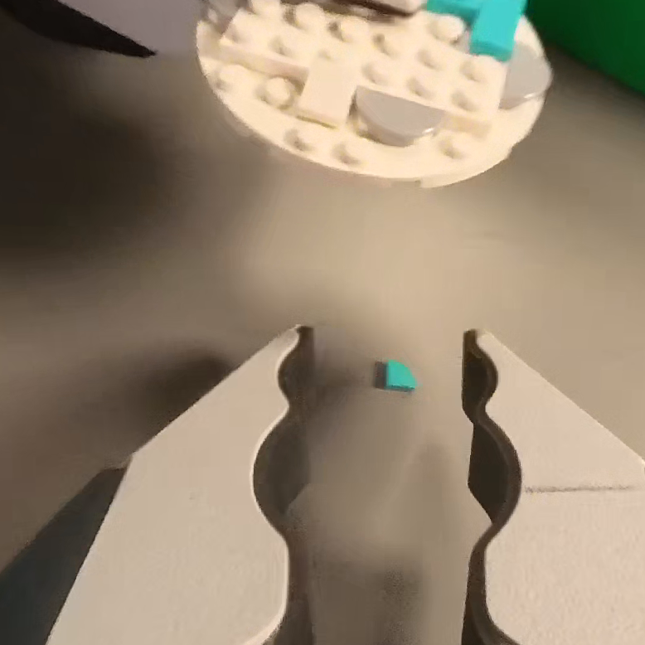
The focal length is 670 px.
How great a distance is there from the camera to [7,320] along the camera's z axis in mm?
176

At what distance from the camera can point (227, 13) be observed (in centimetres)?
12.7

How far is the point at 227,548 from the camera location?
3.18 inches

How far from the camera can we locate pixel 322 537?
0.15 metres

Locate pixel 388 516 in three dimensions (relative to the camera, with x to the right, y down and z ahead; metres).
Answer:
(0.017, 0.048, 0.155)

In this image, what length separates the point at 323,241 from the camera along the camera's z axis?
195 millimetres

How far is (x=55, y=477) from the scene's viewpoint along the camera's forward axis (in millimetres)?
156

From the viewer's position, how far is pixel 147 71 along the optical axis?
8.76 inches

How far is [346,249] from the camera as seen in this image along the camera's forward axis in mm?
194

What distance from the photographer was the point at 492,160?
0.385ft
